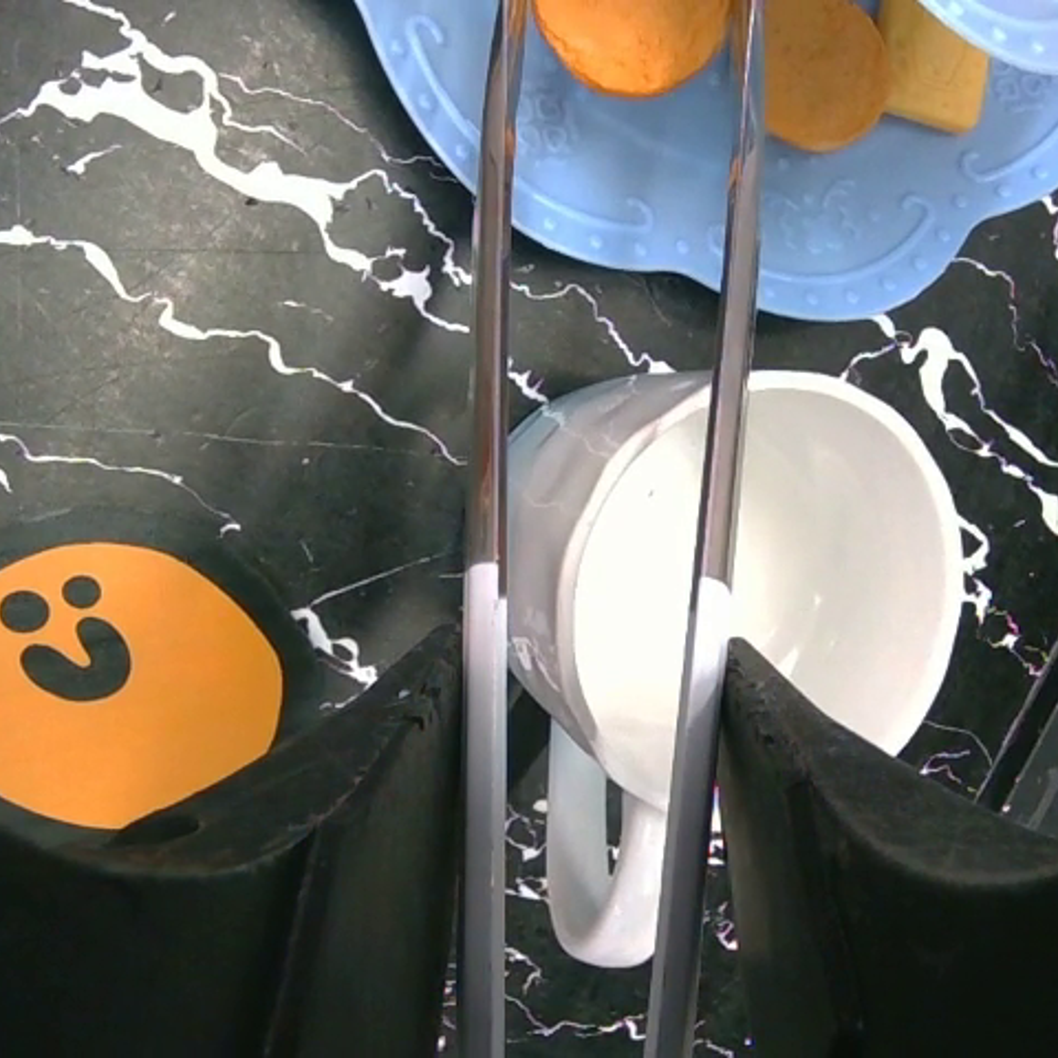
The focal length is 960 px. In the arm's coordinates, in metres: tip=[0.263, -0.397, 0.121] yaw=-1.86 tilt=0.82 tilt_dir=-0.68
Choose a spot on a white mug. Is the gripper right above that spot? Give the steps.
White mug: pixel (847, 530)
Going straight down, the gripper lands at: (572, 639)
Offset right in the picture: about 0.073 m
Offset up in the picture: about 0.012 m
Picture right, in the arm's axes = (cos(yaw), sin(yaw)) = (cos(-1.86), sin(-1.86)) = (-0.285, -0.958)
Picture up, in the arm's axes = (-sin(yaw), cos(yaw)) = (0.958, -0.285)
Move = offset right * picture right + offset up * picture up = 0.073 * (-0.285, -0.958) + 0.012 * (0.958, -0.285) = (-0.009, -0.073) m
Target = tip + move = (0.263, -0.397) + (-0.009, -0.073) = (0.254, -0.470) m
Length of the move = sqrt((-0.009)^2 + (-0.073)^2) = 0.074 m
Lined up (within 0.02 m)? 0.074 >= 0.02, so no
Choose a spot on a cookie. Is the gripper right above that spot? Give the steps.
Cookie: pixel (937, 65)
Going straight down, the gripper lands at: (572, 639)
Offset right in the picture: about 0.135 m
Offset up in the picture: about 0.132 m
Picture right, in the arm's axes = (cos(yaw), sin(yaw)) = (cos(-1.86), sin(-1.86)) = (-0.285, -0.958)
Picture up, in the arm's axes = (-sin(yaw), cos(yaw)) = (0.958, -0.285)
Move = offset right * picture right + offset up * picture up = 0.135 * (-0.285, -0.958) + 0.132 * (0.958, -0.285) = (0.088, -0.167) m
Target = tip + move = (0.263, -0.397) + (0.088, -0.167) = (0.351, -0.564) m
Length of the move = sqrt(0.088^2 + (-0.167)^2) = 0.189 m
Lined up (within 0.02 m)? 0.189 >= 0.02, so no
